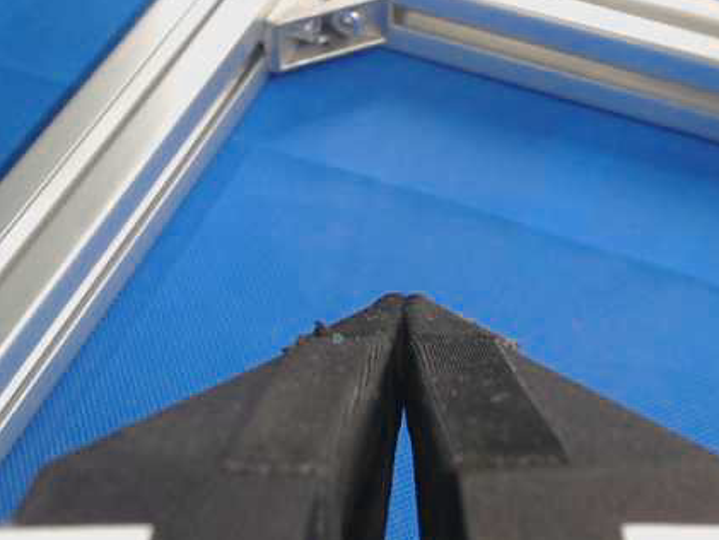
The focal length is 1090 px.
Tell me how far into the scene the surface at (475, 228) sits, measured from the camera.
Its depth is about 29.3 centimetres.

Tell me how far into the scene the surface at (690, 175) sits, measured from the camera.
Its depth is about 30.8 centimetres.

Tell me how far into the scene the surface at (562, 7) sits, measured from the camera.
Its depth is about 31.7 centimetres.

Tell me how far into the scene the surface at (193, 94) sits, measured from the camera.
Its depth is about 28.9 centimetres.

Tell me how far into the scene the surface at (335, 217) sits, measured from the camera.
Its depth is about 29.4 centimetres.

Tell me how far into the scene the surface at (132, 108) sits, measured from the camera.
Its depth is about 29.0 centimetres.

